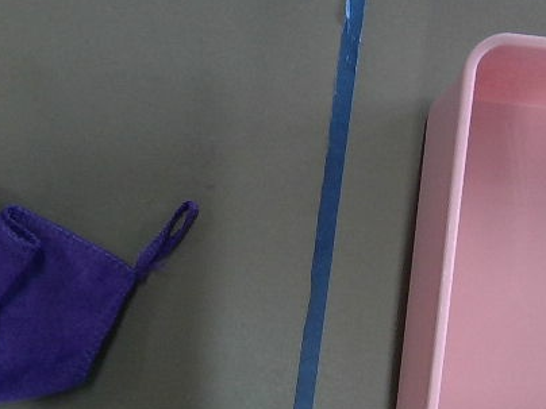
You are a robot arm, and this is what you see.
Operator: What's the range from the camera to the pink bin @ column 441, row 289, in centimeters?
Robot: 22.7 cm
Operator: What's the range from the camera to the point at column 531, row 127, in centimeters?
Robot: 31.7 cm
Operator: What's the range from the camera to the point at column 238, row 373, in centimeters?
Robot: 33.3 cm
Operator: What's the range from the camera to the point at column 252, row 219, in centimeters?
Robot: 32.8 cm
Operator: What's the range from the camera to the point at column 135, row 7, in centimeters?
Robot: 32.4 cm
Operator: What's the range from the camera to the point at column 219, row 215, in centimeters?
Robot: 32.9 cm
